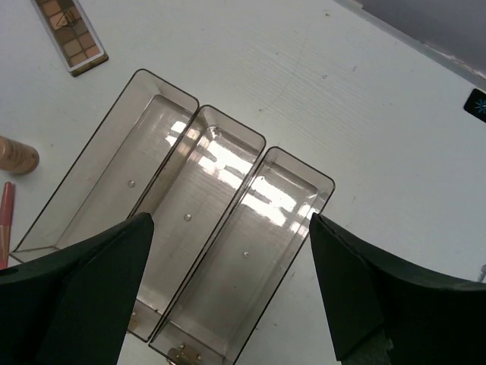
Q1. Measured from the dark cap at (17, 156), is the brown-gold palette up or down in the camera frame?
A1. up

Q2. Does a forward move of 200 mm take the gripper's fingertips past the dark cap at (17, 156)? (yes/no)
A2. yes

Q3. Which way, right or left, should the brown-gold palette be shifted to be centred horizontally in the image?
A3. right

Q4. Is the gripper situated to the left of the dark cap at (17, 156)? (yes/no)
A4. no

